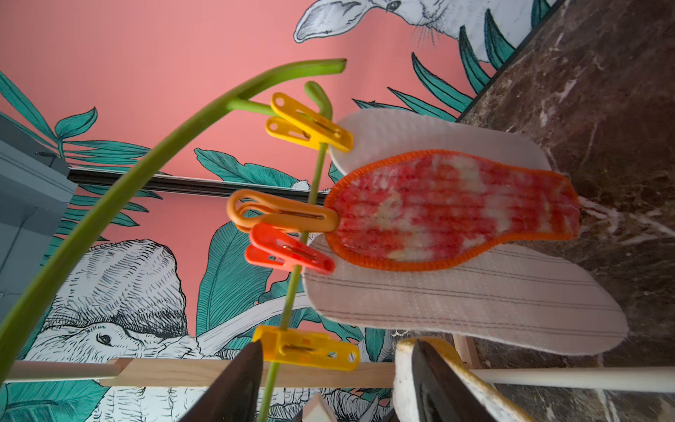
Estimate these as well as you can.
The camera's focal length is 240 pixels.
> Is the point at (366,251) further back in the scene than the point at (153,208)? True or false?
false
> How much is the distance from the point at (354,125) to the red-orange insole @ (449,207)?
~0.082 m
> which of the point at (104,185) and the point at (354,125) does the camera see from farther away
the point at (104,185)
